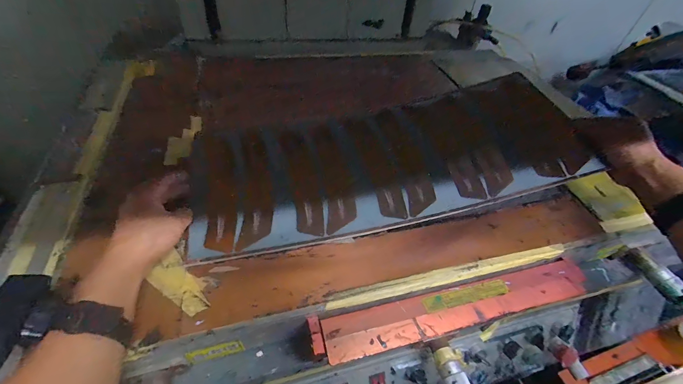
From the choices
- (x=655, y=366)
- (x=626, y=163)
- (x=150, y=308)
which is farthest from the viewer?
(x=655, y=366)

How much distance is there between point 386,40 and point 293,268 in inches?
33.15

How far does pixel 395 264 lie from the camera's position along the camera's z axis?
42.0 cm

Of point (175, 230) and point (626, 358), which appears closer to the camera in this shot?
point (175, 230)

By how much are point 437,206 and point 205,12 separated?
0.834 meters

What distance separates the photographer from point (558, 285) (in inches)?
16.85

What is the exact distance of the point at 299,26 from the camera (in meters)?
0.892

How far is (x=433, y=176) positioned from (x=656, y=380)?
2.304 feet

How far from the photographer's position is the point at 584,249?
1.559 feet

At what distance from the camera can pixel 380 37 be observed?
974 millimetres

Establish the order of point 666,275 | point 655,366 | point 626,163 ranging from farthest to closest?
1. point 655,366
2. point 666,275
3. point 626,163

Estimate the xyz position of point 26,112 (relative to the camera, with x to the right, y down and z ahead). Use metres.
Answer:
(-1.385, -0.351, 1.325)

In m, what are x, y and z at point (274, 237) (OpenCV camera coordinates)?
(-0.091, 0.063, 0.412)

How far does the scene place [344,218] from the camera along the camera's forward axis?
437 millimetres

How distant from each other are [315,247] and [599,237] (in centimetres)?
44.3

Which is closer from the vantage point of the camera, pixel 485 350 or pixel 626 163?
pixel 626 163

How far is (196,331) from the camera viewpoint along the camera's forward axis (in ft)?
1.073

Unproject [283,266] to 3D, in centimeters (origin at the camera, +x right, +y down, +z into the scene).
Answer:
(-7.4, 9.6, 38.7)

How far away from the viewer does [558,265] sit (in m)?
0.439

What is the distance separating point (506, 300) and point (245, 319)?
0.338 meters

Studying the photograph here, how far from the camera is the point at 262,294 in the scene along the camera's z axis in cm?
36.1

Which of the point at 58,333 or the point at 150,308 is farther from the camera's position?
the point at 150,308

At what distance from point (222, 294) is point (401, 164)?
320 millimetres
